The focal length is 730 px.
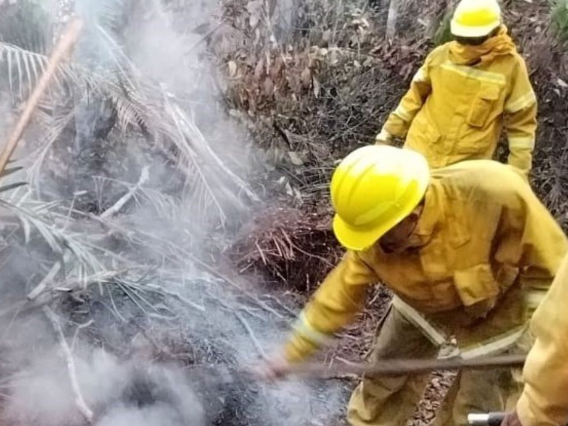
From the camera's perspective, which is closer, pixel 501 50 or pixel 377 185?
pixel 377 185

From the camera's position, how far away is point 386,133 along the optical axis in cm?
492

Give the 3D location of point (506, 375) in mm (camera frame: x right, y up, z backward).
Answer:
(937, -690, -3144)

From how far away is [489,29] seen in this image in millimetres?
4367

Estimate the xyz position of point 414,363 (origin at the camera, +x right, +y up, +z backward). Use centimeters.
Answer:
(47, -55, -268)

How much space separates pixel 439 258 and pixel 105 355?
1.64 meters

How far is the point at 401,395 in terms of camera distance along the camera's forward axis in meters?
3.38

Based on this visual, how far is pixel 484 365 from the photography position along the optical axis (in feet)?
8.43

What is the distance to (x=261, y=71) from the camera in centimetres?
622

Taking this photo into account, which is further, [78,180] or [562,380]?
[78,180]

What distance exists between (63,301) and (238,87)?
10.3 feet

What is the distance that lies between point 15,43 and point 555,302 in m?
4.42

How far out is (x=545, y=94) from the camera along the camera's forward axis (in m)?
6.24

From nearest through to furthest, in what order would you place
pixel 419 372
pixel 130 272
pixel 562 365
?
1. pixel 562 365
2. pixel 419 372
3. pixel 130 272

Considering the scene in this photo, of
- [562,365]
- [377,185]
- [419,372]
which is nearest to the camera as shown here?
[562,365]

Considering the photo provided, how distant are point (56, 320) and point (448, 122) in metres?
2.64

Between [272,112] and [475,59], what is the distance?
2.11 meters

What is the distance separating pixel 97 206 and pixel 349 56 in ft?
10.2

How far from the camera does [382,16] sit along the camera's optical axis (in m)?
7.77

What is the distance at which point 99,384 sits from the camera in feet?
10.8

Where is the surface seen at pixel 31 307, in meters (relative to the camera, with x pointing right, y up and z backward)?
(-1.20, -0.45, -3.35)

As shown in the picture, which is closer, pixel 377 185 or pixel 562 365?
pixel 562 365

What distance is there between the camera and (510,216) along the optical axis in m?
2.78
